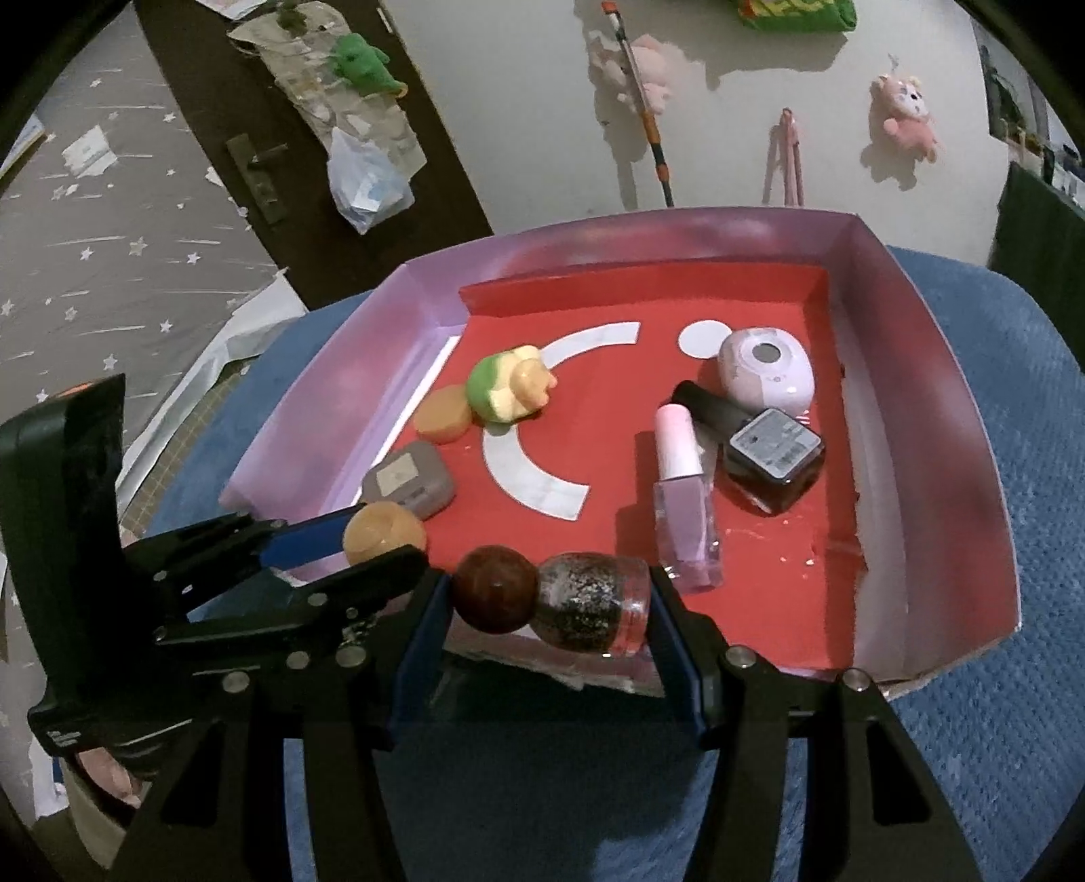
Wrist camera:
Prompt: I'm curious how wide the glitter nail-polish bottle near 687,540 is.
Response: 0.020 meters.

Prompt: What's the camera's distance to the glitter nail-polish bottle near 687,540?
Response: 0.125 meters.

